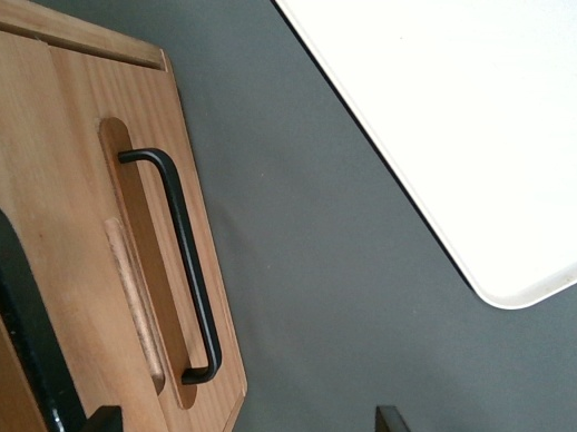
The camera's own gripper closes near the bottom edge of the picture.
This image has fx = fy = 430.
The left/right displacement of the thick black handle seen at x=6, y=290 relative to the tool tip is 2.9 inches left.
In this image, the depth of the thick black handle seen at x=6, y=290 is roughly 5.2 inches.
